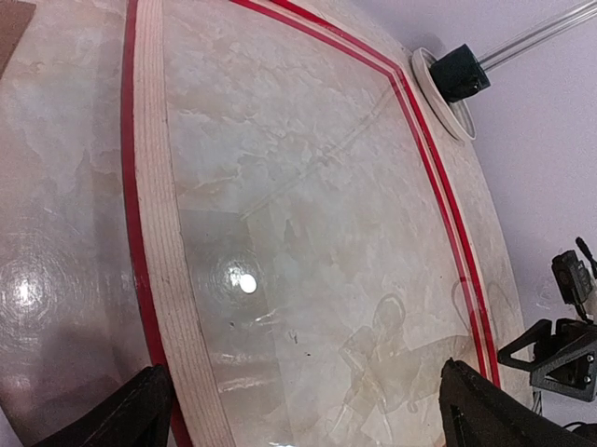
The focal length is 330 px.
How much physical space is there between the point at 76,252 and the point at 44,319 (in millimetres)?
29

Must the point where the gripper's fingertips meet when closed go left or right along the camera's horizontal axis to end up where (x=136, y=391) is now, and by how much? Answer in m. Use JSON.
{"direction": "left", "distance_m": 0.046}

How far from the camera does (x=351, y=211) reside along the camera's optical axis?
0.742ft

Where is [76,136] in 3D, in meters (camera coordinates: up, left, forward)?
(0.037, 0.095, 0.115)

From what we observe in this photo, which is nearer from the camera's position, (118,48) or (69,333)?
(69,333)

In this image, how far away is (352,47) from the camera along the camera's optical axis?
331mm

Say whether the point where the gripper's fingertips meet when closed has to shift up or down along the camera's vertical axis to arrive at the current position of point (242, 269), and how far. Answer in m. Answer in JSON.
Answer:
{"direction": "up", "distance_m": 0.029}

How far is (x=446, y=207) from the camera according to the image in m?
0.36

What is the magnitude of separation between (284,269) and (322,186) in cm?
6.8

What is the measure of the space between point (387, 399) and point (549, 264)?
549 mm

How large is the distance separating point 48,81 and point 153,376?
0.438 ft

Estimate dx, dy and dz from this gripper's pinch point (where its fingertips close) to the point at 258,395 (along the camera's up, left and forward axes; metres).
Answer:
(-0.027, 0.020, 0.041)

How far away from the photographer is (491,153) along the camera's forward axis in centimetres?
62.5

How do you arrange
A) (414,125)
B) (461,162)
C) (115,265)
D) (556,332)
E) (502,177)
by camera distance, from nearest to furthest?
(115,265) → (556,332) → (414,125) → (461,162) → (502,177)

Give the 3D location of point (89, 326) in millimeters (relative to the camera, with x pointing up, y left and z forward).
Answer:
(-37, 76, 99)

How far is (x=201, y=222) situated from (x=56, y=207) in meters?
0.07

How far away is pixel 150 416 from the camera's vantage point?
0.262ft

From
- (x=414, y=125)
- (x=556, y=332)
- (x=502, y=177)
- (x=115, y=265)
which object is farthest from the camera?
(x=502, y=177)

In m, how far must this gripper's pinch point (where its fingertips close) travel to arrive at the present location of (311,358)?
0.07

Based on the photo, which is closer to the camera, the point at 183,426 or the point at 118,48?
the point at 183,426

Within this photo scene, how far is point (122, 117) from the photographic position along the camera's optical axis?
132 mm

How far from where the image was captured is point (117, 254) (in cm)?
11.5

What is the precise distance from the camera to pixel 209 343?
12.9 cm

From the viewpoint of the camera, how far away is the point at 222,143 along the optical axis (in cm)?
16.9

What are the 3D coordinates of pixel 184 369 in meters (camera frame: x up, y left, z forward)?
(-0.055, 0.044, 0.111)

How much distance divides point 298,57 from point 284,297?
19.6 cm

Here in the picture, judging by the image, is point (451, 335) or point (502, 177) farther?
point (502, 177)
